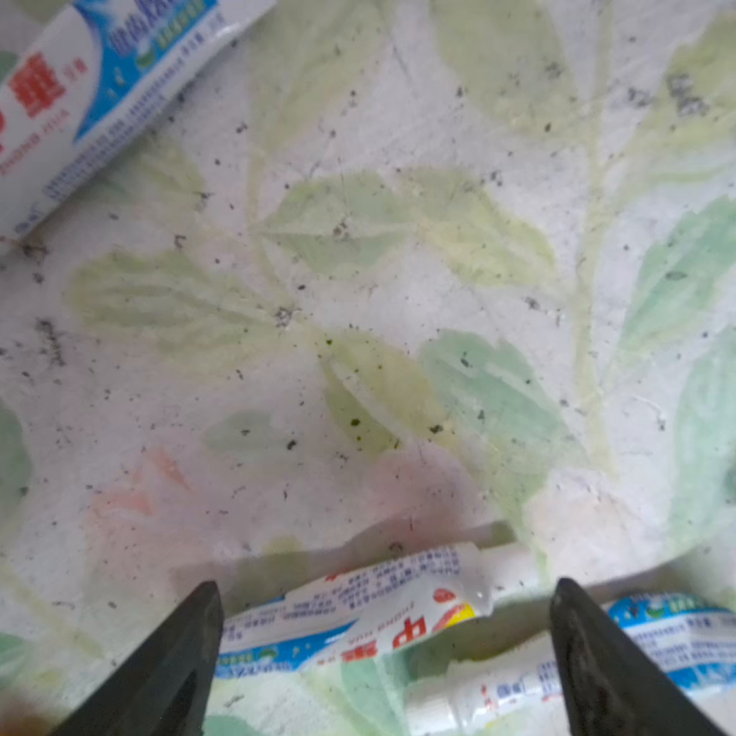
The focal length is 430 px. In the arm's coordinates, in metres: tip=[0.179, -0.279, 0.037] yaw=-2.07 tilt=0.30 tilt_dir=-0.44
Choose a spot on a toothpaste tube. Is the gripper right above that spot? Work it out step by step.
Toothpaste tube: at (112, 59)
Going straight down, the gripper lands at: (393, 535)
Gap right in the image ≈ -0.062 m
Gap up in the image ≈ 0.113 m
Image right, in the arm's axes = (cos(yaw), sin(yaw)) = (cos(-2.07), sin(-2.07)) = (-0.479, -0.878)
Image up, in the arm's axes = (-sin(yaw), cos(yaw)) = (0.878, -0.479)
Move = gap right × image right + gap up × image up = -0.062 × (-0.479, -0.878) + 0.113 × (0.878, -0.479) = (0.129, 0.000) m
Goal = tip + move = (0.179, -0.279) + (0.129, 0.000) = (0.308, -0.279) m
Length of the move = √(0.129² + 0.000²) = 0.129 m
Lined up (within 0.02 m)? 0.129 ≥ 0.02, so no
